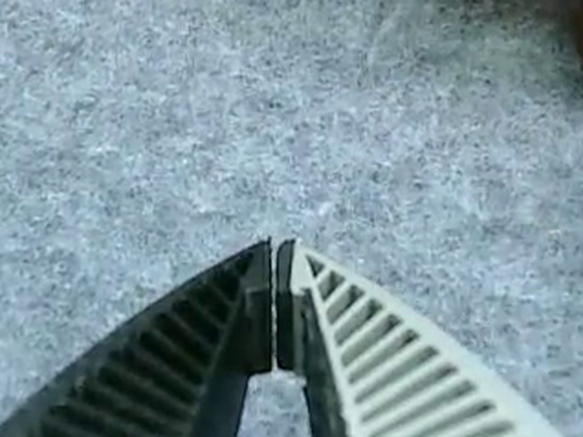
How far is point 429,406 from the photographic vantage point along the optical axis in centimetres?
9.4

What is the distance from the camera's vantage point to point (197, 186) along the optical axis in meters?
0.148

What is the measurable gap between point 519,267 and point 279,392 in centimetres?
4.7

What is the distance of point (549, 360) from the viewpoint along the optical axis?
14.7 cm

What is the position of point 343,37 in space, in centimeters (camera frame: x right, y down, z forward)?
(1.0, -3.3, 15.1)

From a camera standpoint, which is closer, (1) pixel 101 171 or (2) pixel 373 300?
(2) pixel 373 300

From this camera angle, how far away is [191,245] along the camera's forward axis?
0.147 metres

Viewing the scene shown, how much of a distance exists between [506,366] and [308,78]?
0.061 metres

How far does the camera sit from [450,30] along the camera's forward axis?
0.152 m

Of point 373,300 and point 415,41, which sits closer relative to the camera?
point 373,300

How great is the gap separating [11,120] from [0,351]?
4.0 cm

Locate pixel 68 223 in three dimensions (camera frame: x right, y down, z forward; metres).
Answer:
(-0.039, 0.001, 0.147)

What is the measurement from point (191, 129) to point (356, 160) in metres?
0.030

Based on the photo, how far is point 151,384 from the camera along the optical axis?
0.326ft

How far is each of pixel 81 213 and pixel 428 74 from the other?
0.067 meters

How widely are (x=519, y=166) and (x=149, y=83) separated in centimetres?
6.9

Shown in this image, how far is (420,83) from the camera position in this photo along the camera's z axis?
151mm

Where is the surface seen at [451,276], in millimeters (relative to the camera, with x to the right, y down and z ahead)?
(28, 10, 148)

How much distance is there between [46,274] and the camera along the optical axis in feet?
0.478

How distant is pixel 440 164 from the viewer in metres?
0.149
